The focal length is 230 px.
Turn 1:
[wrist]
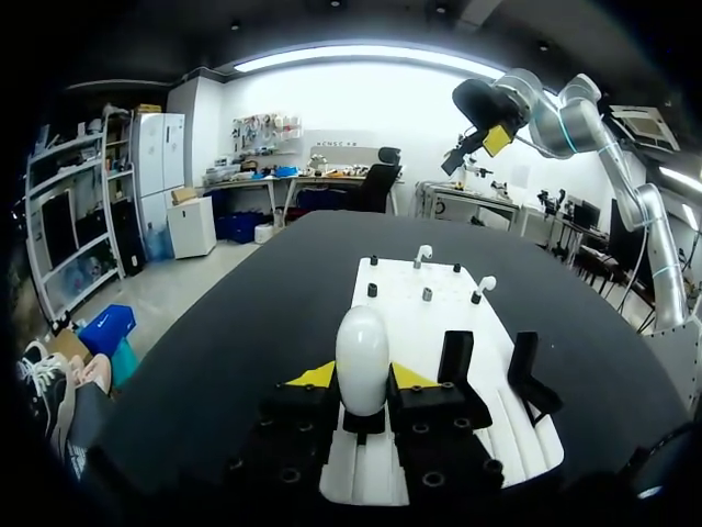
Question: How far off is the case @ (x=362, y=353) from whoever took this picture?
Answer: 9 cm, roughly.

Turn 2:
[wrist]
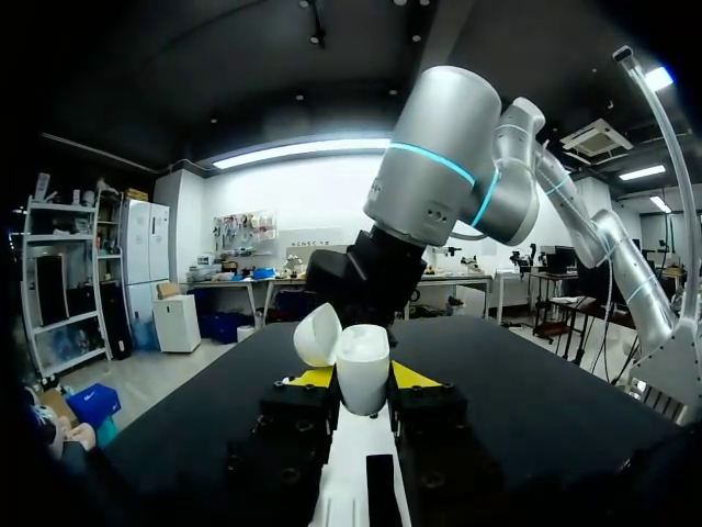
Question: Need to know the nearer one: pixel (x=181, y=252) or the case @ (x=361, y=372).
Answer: The case @ (x=361, y=372).

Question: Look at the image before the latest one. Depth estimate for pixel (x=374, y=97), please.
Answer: Maybe 237 cm.

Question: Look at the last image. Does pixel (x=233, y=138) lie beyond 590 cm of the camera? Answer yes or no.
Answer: No

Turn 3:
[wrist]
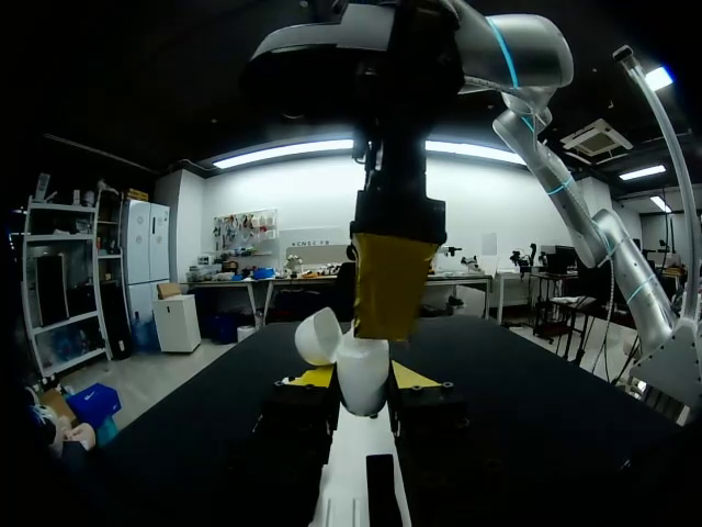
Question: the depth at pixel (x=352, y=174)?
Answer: Estimated at 312 cm.

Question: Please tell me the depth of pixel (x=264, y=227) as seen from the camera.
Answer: Maybe 309 cm.

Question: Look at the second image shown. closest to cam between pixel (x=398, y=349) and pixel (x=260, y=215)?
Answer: That would be pixel (x=398, y=349).

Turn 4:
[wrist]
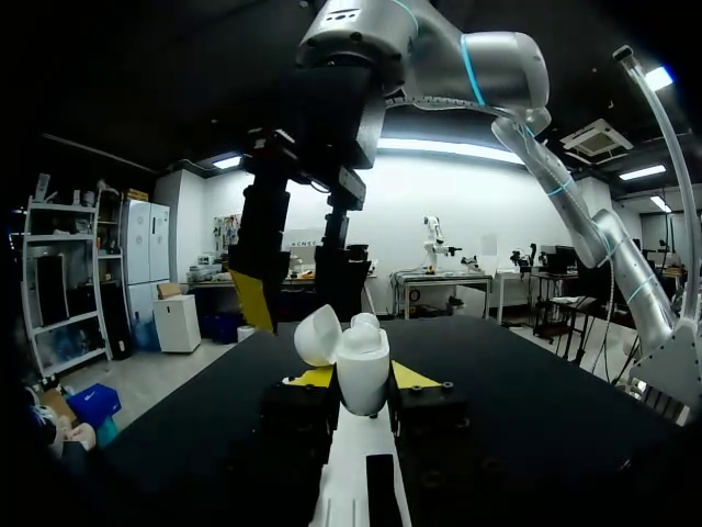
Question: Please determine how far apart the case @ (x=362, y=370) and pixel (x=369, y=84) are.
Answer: approx 16 cm

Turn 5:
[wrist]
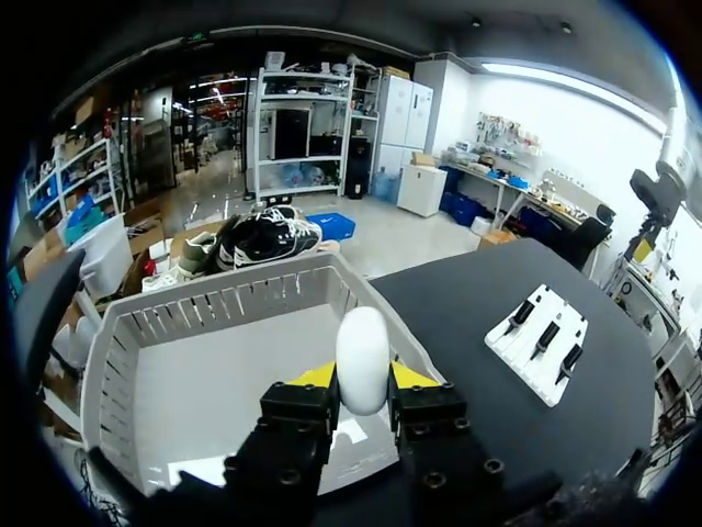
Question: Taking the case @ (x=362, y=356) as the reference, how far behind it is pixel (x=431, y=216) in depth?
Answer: My estimate is 283 cm.

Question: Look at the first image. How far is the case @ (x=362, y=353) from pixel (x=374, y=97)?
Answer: roughly 330 cm

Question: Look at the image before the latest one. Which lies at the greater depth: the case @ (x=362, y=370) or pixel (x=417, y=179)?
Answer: That would be pixel (x=417, y=179).

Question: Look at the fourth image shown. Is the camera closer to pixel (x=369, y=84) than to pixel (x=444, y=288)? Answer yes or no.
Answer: Yes

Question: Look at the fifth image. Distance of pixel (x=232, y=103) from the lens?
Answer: I'd say 309 cm.

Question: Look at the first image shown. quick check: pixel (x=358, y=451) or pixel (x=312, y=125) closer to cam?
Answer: That's pixel (x=358, y=451).

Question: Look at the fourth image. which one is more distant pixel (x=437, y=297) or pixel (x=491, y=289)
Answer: Pixel (x=437, y=297) is farther.

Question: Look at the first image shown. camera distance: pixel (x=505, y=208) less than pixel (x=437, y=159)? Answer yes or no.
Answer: Yes

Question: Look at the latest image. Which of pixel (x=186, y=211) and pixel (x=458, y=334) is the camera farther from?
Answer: Pixel (x=186, y=211) sits farther back.

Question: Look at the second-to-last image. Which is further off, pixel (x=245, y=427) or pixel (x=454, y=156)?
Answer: Farther: pixel (x=454, y=156)

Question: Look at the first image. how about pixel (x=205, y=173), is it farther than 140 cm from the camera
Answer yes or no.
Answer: Yes

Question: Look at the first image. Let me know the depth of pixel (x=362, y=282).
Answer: Roughly 27 cm.

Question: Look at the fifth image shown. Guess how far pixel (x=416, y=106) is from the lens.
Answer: Around 270 cm.

